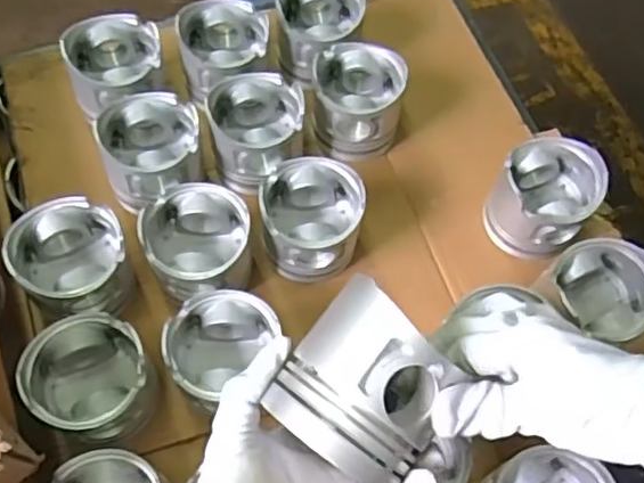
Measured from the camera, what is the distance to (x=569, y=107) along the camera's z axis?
1697 mm

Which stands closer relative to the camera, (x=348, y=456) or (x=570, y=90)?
(x=348, y=456)

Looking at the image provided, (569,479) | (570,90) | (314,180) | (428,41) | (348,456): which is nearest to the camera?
(348,456)

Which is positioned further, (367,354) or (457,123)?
(457,123)

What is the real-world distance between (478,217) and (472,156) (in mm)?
79

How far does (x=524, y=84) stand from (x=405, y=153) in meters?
1.069

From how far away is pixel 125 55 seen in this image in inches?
29.29

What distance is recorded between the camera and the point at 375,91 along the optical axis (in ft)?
2.421

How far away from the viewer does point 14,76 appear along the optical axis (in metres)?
0.768

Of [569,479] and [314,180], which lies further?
[314,180]

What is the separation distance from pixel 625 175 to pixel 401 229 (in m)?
1.103

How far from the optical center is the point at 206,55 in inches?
28.43

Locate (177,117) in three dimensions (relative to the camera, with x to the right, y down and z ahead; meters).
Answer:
(-0.143, -0.122, 0.693)

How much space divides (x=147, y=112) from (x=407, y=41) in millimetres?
318

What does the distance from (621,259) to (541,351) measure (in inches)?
12.10

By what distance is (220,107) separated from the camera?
0.697 metres

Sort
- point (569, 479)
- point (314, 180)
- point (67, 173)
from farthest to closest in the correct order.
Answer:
point (67, 173)
point (314, 180)
point (569, 479)

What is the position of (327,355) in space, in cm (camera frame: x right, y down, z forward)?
(0.3, 6.3, 38.3)

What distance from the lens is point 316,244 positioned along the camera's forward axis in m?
0.618

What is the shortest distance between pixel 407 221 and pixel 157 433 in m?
0.315

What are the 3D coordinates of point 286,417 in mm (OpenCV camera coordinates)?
(-19, 94, 372)

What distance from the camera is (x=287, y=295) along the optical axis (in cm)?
66.2

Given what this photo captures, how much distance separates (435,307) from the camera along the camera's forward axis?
0.676 m
